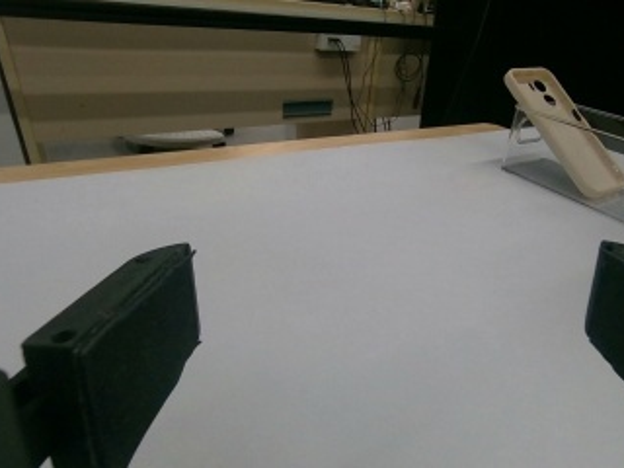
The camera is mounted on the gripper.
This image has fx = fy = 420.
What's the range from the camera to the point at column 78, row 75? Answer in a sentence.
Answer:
The point at column 78, row 75 sits 124.6 cm from the camera.
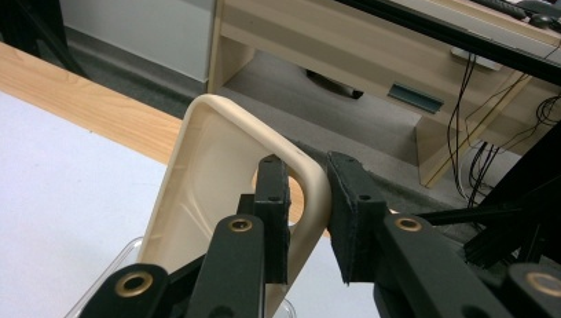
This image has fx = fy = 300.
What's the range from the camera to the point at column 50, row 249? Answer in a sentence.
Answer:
The point at column 50, row 249 sits 21.8 cm from the camera.
